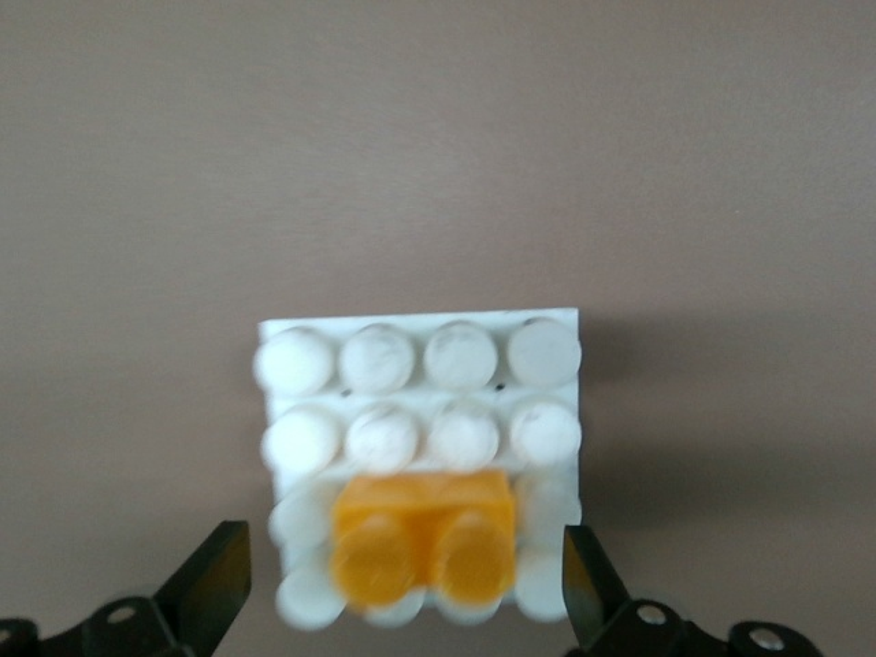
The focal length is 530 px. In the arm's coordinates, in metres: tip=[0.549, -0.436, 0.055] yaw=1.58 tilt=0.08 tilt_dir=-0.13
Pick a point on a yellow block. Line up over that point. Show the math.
Yellow block: pixel (424, 534)
Where the gripper would land: (414, 491)
Offset right in the image ≈ 0.004 m
Offset up in the image ≈ -0.012 m
Image right, in the arm's axes = (cos(yaw), sin(yaw)) = (cos(1.58), sin(1.58)) = (-0.009, 1.000)
Image up, in the arm's axes = (-sin(yaw), cos(yaw)) = (-1.000, -0.009)
Move = offset right * image right + offset up * image up = 0.004 * (-0.009, 1.000) + (-0.012) * (-1.000, -0.009) = (0.012, 0.004) m
New position = tip + move = (0.549, -0.436) + (0.012, 0.004) = (0.561, -0.432) m
Length of the move = sqrt(0.012^2 + 0.004^2) = 0.013 m
Lined up to begin with (within 0.02 m)? 0.013 < 0.02, so yes
